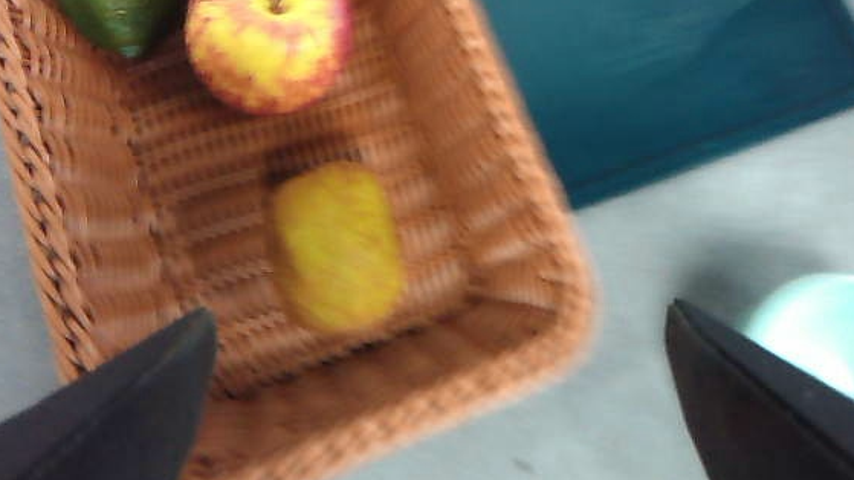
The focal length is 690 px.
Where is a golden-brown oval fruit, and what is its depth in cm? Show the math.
Pixel: (335, 240)
Endpoints: (316, 168), (353, 329)
Size in pixels = √((353 − 316)² + (329 − 168)²) = 165 px
Actual size ≈ 6.7 cm
Depth = focal length × actual size ÷ size in pixels = 690 × 6.7 ÷ 165 = 28.0 cm
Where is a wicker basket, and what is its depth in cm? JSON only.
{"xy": [142, 179], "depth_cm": 31.4}
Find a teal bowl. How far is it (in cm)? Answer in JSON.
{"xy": [841, 327], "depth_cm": 36.2}
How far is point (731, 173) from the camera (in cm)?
38.7
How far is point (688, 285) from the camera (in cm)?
36.1
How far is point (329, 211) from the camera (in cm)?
27.6
